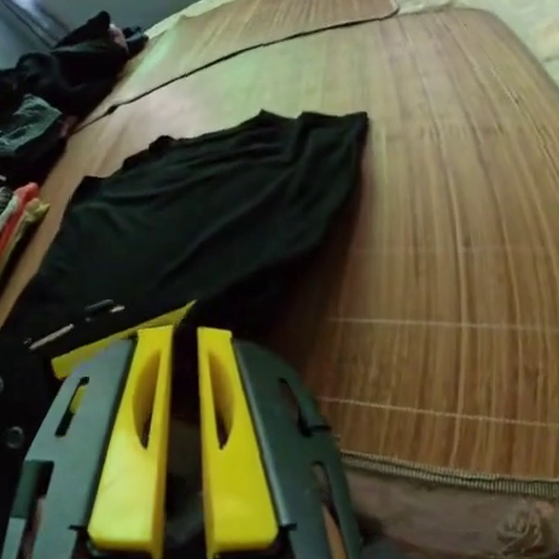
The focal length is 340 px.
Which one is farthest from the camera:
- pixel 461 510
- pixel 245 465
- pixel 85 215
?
pixel 85 215

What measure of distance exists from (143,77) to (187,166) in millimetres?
648

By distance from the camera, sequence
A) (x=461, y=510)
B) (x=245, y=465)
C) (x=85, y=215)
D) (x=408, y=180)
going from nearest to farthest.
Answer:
(x=245, y=465) → (x=461, y=510) → (x=408, y=180) → (x=85, y=215)

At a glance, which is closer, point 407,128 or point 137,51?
point 407,128

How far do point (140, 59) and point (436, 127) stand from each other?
114.4 centimetres

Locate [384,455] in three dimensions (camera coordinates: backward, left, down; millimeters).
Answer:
(-214, -80, 117)

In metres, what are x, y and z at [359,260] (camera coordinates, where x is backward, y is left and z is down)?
(-0.315, -0.073, -0.019)

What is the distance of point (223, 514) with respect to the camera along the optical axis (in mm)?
56

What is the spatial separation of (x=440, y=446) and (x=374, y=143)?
0.328 meters

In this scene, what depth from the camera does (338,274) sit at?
0.313 meters

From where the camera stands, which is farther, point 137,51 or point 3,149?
point 137,51

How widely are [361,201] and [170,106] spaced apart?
541 mm

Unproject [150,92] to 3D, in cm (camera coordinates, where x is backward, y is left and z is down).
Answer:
(-80.5, 31.0, -51.7)

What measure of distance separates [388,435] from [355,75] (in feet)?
1.651

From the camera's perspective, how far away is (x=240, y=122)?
1.723 feet

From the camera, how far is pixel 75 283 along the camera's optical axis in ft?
1.475

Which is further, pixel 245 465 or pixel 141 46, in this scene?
pixel 141 46

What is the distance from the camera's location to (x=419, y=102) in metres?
0.408

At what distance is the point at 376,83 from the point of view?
46.2 cm

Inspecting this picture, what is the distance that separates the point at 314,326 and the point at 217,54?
76.2cm

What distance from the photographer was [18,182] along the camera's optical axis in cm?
80.6

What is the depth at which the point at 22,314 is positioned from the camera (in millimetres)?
463

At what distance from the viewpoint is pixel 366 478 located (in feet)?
0.695
